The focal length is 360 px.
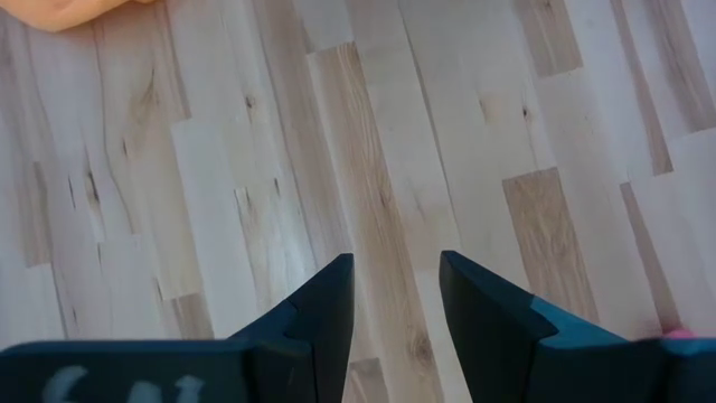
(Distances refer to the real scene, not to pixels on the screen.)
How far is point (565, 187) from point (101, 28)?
1.410 ft

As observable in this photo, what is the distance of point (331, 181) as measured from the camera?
11.98 inches

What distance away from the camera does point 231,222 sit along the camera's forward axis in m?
0.308

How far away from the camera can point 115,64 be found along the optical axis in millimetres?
324

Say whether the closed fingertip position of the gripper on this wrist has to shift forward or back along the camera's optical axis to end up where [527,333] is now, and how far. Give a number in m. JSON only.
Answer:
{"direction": "back", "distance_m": 0.049}

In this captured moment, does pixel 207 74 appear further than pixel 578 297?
Yes

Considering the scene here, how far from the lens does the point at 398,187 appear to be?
0.300 meters

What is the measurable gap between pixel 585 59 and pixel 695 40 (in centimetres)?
8.7

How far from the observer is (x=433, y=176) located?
29.9 cm

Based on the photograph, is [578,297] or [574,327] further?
[578,297]

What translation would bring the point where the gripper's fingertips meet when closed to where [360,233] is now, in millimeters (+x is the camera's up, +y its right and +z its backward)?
(-4, -11, -191)

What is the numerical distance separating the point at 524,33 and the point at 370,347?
0.952 ft

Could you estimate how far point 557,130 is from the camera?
0.967ft

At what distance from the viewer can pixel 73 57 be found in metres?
0.327

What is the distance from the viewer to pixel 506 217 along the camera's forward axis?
0.962ft

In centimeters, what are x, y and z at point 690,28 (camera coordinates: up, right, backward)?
(14.4, 26.8, -29.3)

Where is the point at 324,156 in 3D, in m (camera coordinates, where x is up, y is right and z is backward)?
(0.041, -0.031, -0.306)

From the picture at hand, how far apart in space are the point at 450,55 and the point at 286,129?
15.2cm

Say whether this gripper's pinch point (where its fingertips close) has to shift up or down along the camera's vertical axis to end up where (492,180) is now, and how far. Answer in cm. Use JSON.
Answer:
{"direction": "up", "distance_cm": 3.9}

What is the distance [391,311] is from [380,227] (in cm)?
6.9

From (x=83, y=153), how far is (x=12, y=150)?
6.7 centimetres

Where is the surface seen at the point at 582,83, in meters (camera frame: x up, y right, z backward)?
(0.100, 0.182, -0.296)

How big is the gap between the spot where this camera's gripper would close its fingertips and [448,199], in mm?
199

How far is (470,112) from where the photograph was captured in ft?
0.985

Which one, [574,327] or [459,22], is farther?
[459,22]
